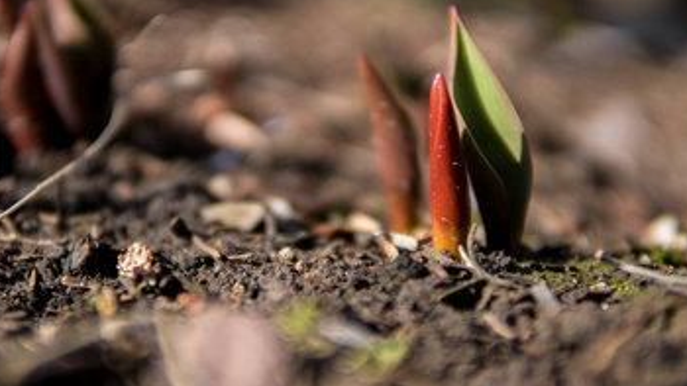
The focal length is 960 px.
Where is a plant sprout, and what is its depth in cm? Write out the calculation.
Pixel: (489, 142)
Opposite edges: (454, 8), (515, 249)
Size in pixels = √((515 - 454)² + (249 - 8)²) = 249 px
True size ≈ 5.1 cm
Distance from the camera = focal length × true size / size in pixels = 960 × 5.1 / 249 = 19.7 cm
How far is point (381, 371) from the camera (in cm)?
17.0
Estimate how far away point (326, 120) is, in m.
0.315
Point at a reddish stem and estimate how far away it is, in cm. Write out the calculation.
Pixel: (446, 173)
Opposite edges: (440, 75), (452, 253)
Size in pixels = √((452 - 440)² + (253 - 75)²) = 178 px
True size ≈ 3.6 cm
Distance from the camera = focal length × true size / size in pixels = 960 × 3.6 / 178 = 19.4 cm
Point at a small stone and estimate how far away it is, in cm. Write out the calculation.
Pixel: (234, 214)
Opposite edges: (199, 212), (265, 214)
Size in pixels = √((265 - 199)² + (214 - 212)²) = 66 px
True size ≈ 1.6 cm
Distance from the camera = focal length × true size / size in pixels = 960 × 1.6 / 66 = 23.3 cm
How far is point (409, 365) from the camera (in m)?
0.171
